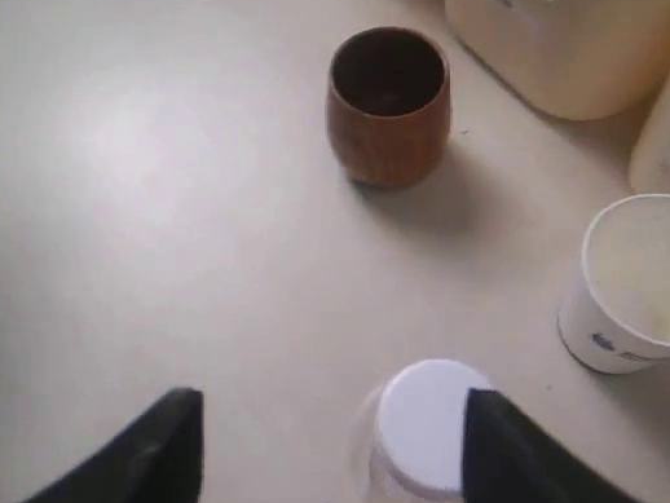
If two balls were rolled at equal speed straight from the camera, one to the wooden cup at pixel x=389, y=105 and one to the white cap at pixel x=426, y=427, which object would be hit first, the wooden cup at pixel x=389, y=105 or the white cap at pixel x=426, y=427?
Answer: the white cap
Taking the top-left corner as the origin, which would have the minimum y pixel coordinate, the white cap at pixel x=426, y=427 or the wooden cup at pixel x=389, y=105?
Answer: the wooden cup
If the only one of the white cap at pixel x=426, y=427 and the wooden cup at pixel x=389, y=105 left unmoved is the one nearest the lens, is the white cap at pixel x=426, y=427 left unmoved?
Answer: yes
